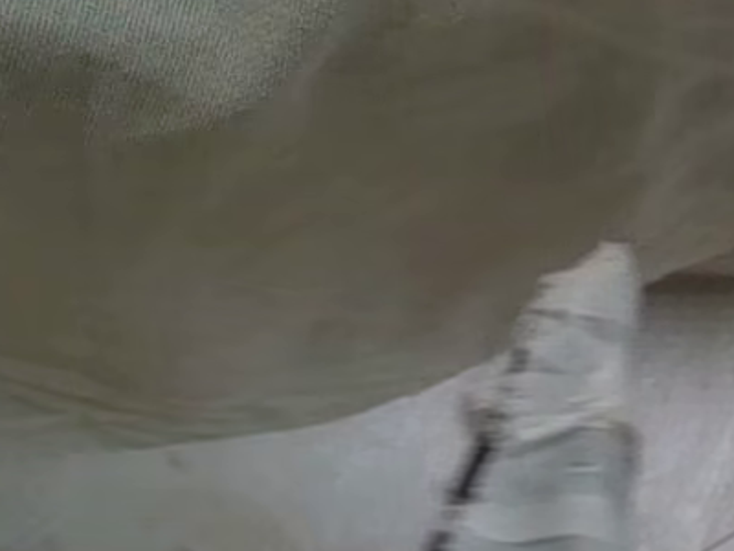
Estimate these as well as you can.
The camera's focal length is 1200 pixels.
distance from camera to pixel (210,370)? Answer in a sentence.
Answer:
Pixel (210,370) sits 34.0 centimetres from the camera.
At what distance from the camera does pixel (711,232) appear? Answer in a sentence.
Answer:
In camera coordinates, pixel (711,232) has a depth of 28.7 centimetres.
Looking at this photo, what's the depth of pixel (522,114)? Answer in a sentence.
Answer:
The estimated depth of pixel (522,114) from the camera is 22.3 centimetres.
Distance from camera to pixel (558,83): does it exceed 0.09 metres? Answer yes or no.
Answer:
yes
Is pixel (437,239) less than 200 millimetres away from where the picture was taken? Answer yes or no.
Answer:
no
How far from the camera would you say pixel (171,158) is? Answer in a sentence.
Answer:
The distance from the camera to pixel (171,158) is 22.9 centimetres.
